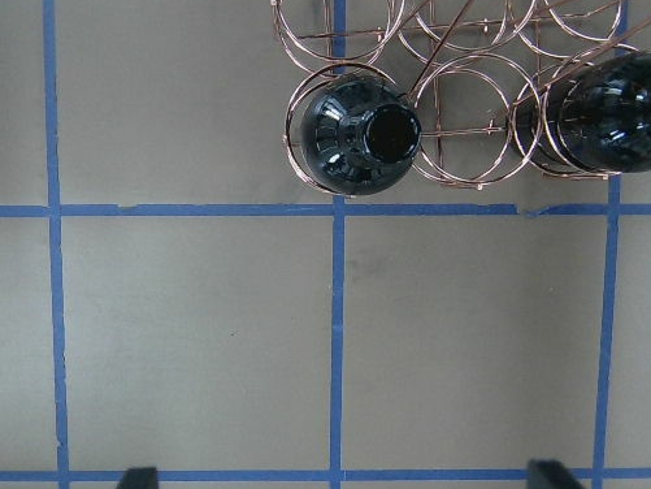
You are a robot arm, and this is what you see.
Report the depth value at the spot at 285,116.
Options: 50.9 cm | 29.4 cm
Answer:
50.9 cm
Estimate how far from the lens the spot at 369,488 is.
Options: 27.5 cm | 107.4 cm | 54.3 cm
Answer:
54.3 cm
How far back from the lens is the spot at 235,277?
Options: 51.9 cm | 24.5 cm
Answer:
51.9 cm
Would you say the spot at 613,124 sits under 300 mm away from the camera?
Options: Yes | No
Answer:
No
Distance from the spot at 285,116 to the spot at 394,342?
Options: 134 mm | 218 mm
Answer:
218 mm
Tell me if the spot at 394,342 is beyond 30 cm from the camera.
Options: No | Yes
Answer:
Yes
